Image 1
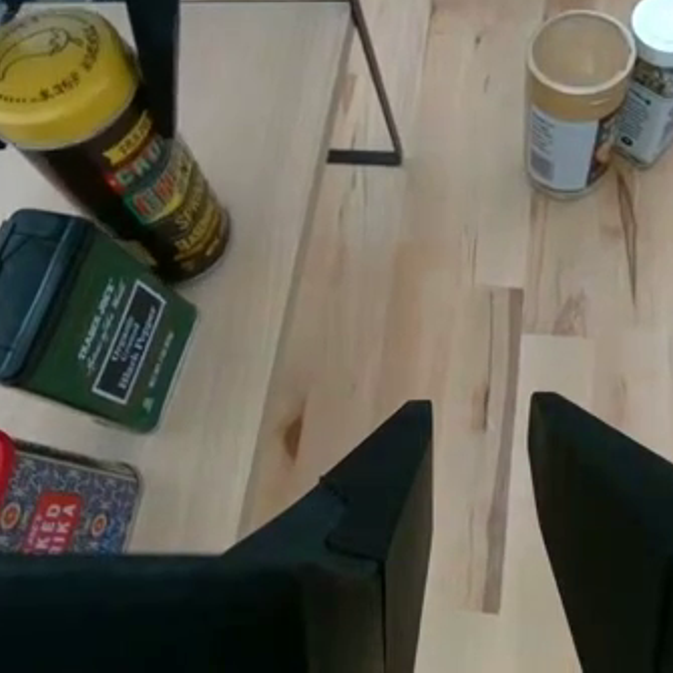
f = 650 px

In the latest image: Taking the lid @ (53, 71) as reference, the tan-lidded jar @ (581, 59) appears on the right side in the photo.
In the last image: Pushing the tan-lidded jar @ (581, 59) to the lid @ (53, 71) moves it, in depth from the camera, closer
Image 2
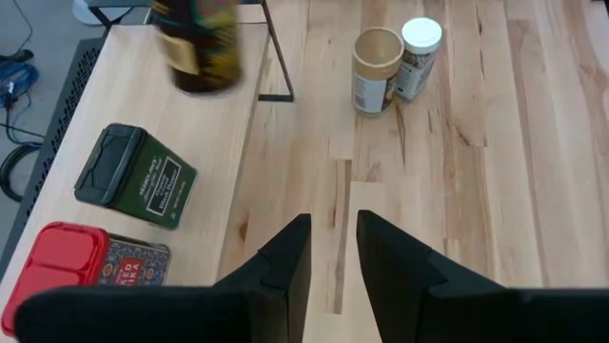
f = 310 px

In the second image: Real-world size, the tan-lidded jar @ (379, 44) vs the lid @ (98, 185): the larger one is the tan-lidded jar.
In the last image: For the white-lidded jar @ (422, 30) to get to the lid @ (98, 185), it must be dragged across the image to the left.
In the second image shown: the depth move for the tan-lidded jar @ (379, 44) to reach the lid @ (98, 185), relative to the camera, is closer
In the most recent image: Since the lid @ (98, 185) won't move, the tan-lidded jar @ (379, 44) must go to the left in the image to meet it.
